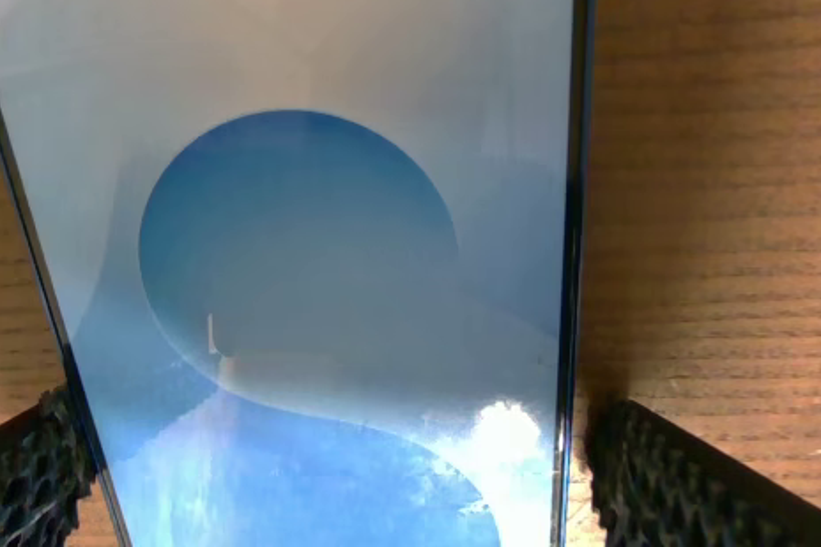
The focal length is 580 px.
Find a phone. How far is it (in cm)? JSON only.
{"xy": [282, 80], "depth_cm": 7.4}
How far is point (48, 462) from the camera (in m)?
0.085
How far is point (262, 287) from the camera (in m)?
0.085
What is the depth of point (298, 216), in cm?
8.1
